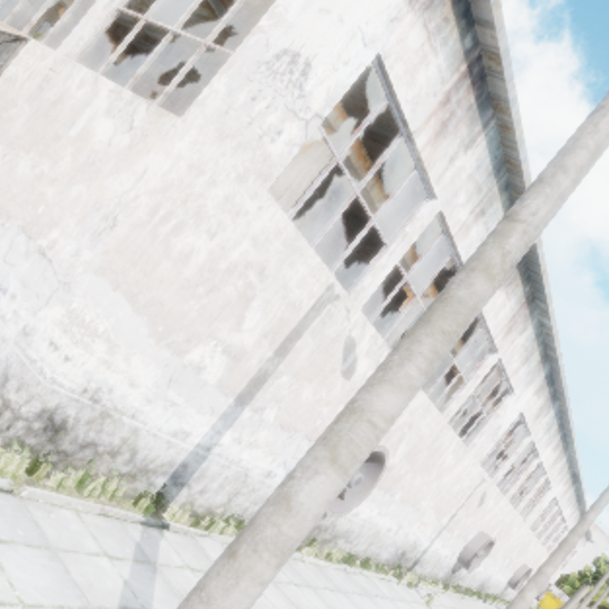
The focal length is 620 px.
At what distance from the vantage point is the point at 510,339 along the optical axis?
19.3 m

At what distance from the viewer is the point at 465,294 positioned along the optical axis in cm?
536

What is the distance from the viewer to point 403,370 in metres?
5.26

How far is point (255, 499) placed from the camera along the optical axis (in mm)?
13485

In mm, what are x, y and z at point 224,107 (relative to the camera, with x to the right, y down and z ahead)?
(-1124, -2691, 9043)

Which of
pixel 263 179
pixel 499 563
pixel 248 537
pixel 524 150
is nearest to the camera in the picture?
pixel 248 537

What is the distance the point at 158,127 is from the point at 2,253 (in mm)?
3169

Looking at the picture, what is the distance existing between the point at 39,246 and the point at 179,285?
7.61ft

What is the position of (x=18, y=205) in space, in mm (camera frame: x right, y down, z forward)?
(-4634, -1550, 10202)

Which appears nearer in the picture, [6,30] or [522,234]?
[522,234]

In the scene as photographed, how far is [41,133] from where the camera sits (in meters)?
10.8

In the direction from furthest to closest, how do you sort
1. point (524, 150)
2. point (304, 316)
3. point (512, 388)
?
point (512, 388)
point (524, 150)
point (304, 316)

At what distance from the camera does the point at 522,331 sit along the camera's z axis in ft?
64.6

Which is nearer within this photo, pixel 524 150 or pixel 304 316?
pixel 304 316

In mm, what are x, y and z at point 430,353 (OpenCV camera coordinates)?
(1070, 439, 5288)

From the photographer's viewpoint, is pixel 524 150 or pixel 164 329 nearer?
pixel 164 329

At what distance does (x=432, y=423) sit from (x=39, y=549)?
13.3 metres

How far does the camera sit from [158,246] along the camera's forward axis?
27.9 ft

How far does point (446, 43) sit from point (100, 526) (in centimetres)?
931

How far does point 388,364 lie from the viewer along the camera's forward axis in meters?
5.34

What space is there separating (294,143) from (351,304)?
3.97 metres

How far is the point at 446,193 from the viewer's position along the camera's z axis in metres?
12.8

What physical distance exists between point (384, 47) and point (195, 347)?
17.5ft
